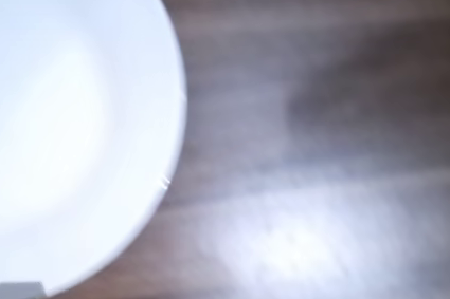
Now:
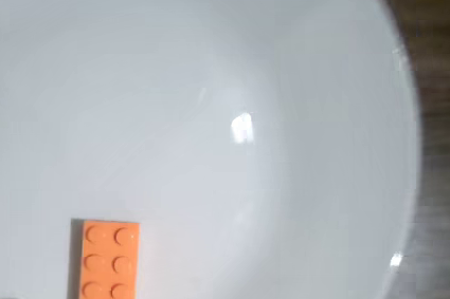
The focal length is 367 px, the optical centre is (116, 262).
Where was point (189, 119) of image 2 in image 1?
[42, 73]
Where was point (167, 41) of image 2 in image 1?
[23, 18]
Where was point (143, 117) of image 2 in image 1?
[9, 72]
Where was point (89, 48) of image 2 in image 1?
out of view
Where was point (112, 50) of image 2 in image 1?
out of view
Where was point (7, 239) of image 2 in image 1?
out of view
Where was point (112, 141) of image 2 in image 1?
out of view
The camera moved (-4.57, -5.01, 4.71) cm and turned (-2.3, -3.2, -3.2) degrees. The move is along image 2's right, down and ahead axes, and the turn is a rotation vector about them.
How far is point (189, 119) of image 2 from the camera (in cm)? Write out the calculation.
In image 1: (42, 73)
Lens distortion: small
With the camera's turn undone = (42, 73) rotated by (2.3, 3.2, 3.2) degrees = (73, 52)
Shift in x = 73 - 189 = -116 px
Pixels from centre = 73 - 116 = -43 px
Depth = (focal length * move right - pixels from centre * move ahead) / shift = (367 * (-4.57) - (-43) * 4.71) / (-116) = (-1677.19 - (-202.53)) / (-116) = -1474.66 / (-116) = 12.7 cm
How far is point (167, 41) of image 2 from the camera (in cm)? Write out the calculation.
In image 1: (23, 18)
Lens distortion: small
With the camera's turn undone = (23, 18) rotated by (2.3, 3.2, 3.2) degrees = (57, -5)
Shift in x = 57 - 167 = -110 px
Pixels from centre = 57 - 116 = -59 px
Depth = (focal length * move right - pixels from centre * move ahead) / shift = (367 * (-4.57) - (-59) * 4.71) / (-110) = (-1677.19 - (-277.89)) / (-110) = -1399.3 / (-110) = 12.7 cm
